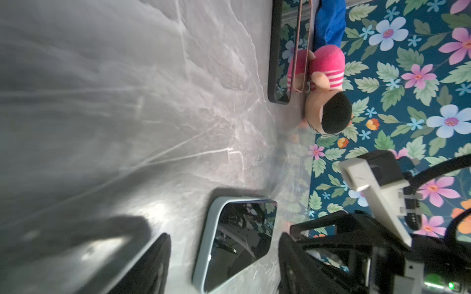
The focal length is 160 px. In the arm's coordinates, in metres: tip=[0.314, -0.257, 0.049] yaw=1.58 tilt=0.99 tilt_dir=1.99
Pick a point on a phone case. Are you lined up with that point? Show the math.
Phone case: pixel (203, 244)
Going straight down, the gripper lands at: (180, 222)
Error right in the picture: about 0.020 m
Error up in the picture: about -0.026 m
Picture right, in the arm's axes = (cos(yaw), sin(yaw)) = (cos(1.58), sin(1.58)) = (-0.009, 1.000)
Picture up, in the arm's axes = (-sin(yaw), cos(yaw)) = (-1.000, -0.009)
Move = error right * picture right + error up * picture up = 0.020 * (-0.009, 1.000) + (-0.026) * (-1.000, -0.009) = (0.026, 0.020) m
Target = tip + move = (0.314, -0.257) + (0.026, 0.020) = (0.340, -0.237) m
Distance to move = sqrt(0.026^2 + 0.020^2) = 0.033 m
Lined up (within 0.02 m)? 0.033 >= 0.02, so no
